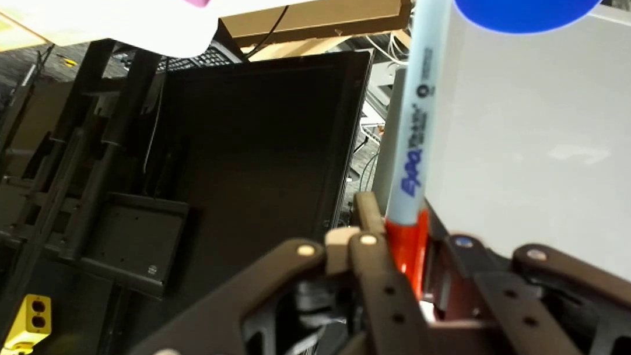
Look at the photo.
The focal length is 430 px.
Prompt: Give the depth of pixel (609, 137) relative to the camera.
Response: Looks like 37.3 in.

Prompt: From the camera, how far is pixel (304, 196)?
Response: Pixel (304, 196) sits about 29.3 in away.

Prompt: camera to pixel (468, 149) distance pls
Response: That's 41.9 in.

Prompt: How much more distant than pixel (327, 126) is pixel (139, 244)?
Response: 4.7 in.

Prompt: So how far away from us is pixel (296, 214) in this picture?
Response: The camera is 29.0 in from pixel (296, 214).

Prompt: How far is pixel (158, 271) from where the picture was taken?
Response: That's 32.7 in.

